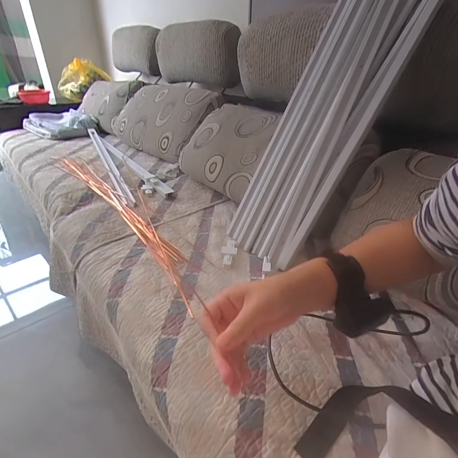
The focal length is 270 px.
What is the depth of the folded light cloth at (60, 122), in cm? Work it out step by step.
Edge pixels: (23, 128), (97, 121)
True size ≈ 38.9 cm
Apparent size = √((97 − 23)² + (128 − 121)²) = 74 px
Distance = focal length × true size ÷ apparent size = 270 × 38.9 ÷ 74 = 141.9 cm
